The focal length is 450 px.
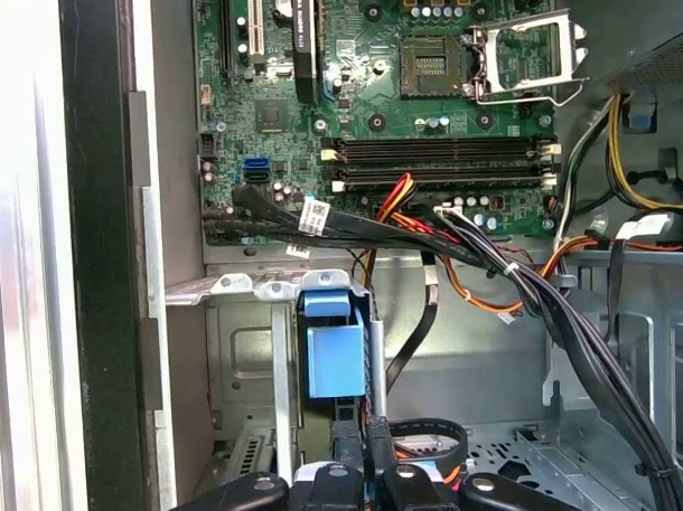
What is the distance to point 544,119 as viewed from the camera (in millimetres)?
310

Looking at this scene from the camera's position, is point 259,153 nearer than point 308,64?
No

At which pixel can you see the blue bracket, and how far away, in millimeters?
(336,360), 164 millimeters

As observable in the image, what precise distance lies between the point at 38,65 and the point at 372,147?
0.238 m

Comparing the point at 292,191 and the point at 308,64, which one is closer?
the point at 308,64

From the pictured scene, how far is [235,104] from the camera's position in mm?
297

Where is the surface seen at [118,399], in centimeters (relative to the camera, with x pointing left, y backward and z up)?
(7.3, -14.3, -4.7)

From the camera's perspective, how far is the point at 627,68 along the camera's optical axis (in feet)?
0.838

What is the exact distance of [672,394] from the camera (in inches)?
8.55

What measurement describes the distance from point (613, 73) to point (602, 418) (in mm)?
210

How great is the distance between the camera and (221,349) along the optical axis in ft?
1.026

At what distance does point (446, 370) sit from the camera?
0.329 m

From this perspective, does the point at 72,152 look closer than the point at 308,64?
Yes

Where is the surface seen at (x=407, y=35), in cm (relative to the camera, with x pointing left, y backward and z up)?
(-4.4, -30.2, 15.0)

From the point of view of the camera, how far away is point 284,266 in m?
0.311

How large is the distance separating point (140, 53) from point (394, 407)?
0.909ft

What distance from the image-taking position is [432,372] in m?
0.328

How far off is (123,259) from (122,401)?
0.153 feet
